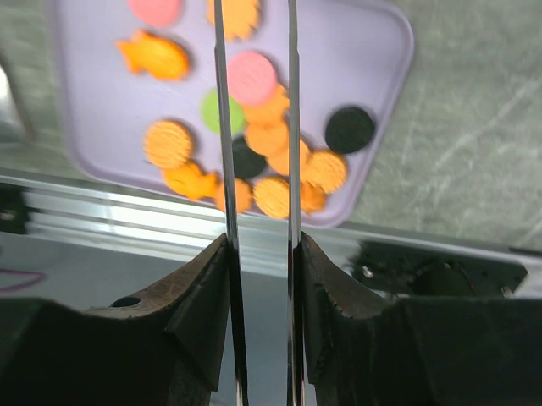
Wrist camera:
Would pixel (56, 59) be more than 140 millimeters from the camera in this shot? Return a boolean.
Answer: True
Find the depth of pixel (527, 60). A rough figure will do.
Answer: 28 centimeters
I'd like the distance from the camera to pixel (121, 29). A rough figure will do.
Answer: 29 centimeters
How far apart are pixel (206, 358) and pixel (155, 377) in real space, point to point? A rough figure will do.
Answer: 4 centimeters
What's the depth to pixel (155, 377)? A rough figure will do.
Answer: 6 centimeters
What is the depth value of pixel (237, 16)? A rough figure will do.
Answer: 26 centimeters
